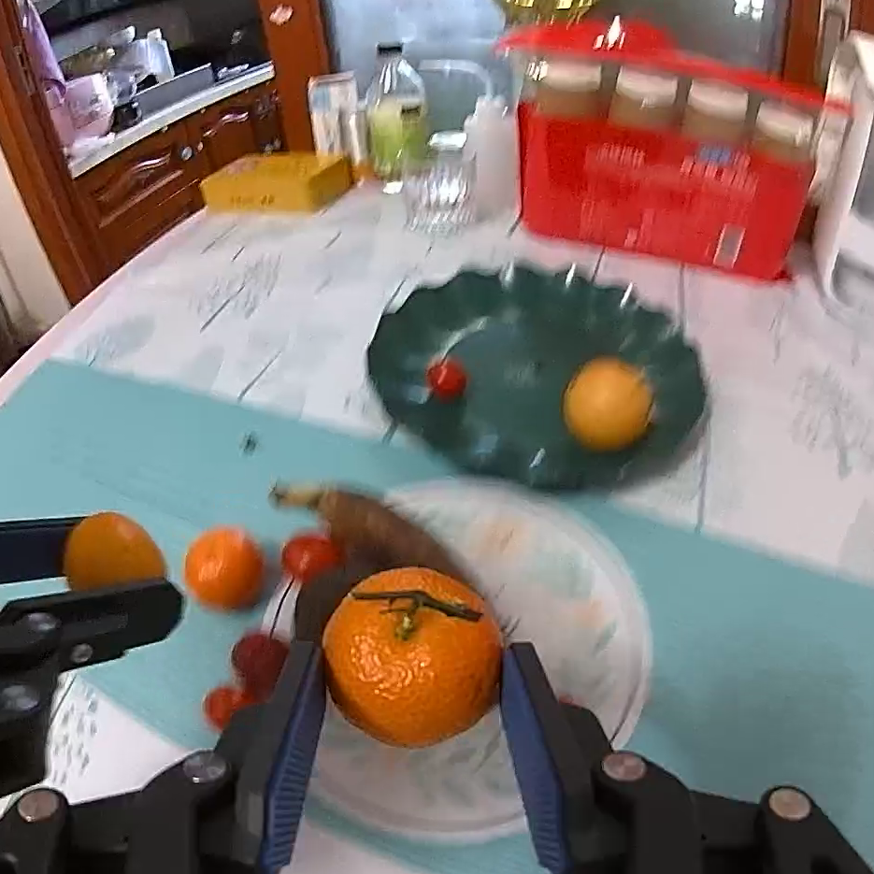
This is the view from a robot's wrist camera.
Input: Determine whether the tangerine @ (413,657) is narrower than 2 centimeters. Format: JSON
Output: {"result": false}
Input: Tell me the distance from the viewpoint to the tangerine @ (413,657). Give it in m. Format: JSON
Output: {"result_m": 0.107}
